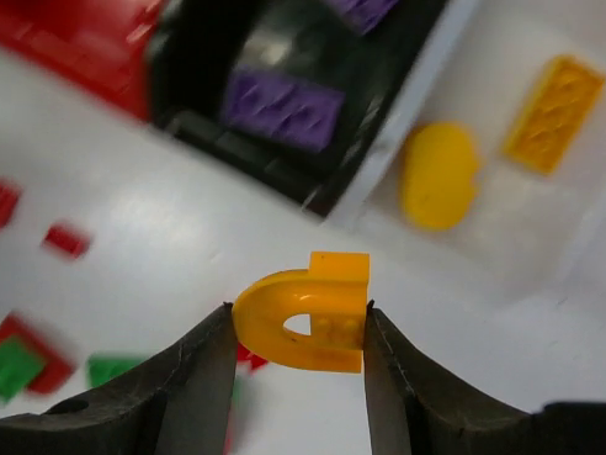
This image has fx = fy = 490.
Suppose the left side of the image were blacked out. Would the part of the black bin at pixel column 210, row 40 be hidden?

Yes

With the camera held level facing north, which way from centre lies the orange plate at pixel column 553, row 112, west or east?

East

